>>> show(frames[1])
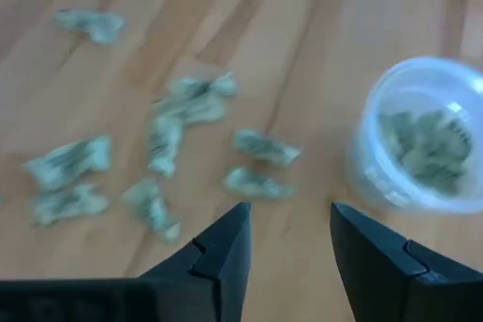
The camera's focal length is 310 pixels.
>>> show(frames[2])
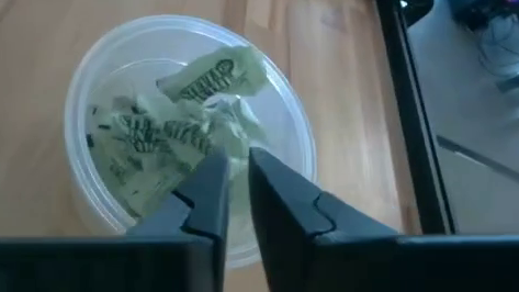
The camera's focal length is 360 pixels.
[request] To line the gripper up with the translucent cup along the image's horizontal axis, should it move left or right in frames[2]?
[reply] left
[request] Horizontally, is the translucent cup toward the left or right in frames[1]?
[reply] right
